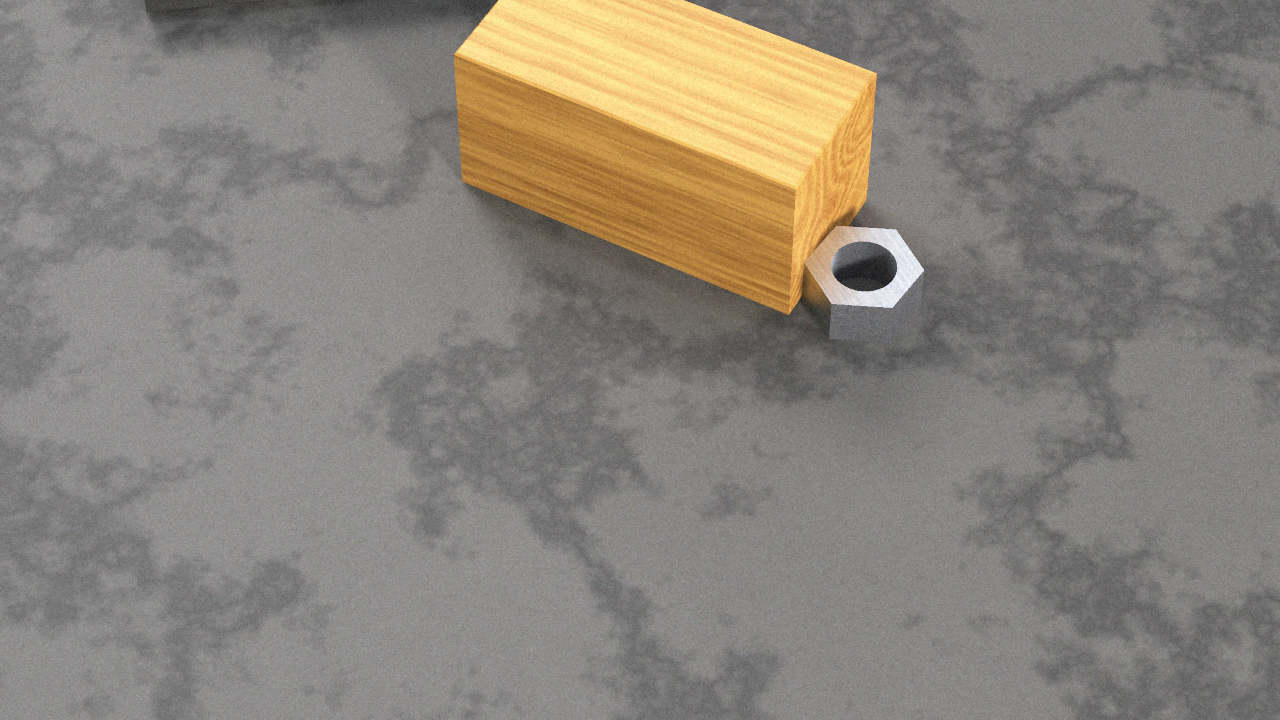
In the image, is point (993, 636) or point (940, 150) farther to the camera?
point (940, 150)

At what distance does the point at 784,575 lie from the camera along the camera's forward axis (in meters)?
0.719

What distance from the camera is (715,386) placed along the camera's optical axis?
75.5cm

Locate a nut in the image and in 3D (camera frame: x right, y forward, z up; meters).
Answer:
(863, 261), at (0.056, 0.772, 0.025)

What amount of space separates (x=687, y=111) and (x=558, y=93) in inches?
1.26

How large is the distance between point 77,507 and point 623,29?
0.177 m

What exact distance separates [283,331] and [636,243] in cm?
9.1

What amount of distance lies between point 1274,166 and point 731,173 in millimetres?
155

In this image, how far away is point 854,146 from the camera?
0.764 metres

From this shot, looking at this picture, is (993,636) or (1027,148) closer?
(993,636)

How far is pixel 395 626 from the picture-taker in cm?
71.0

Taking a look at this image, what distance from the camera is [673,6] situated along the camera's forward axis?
77.1cm

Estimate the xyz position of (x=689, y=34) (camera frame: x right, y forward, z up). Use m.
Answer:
(0.012, 0.765, 0.081)

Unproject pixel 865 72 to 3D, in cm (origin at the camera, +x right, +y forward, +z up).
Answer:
(5.5, 75.7, 7.0)

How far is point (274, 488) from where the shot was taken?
2.413 feet

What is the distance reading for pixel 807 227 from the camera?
29.68 inches

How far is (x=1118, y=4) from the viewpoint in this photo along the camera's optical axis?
83.9 cm
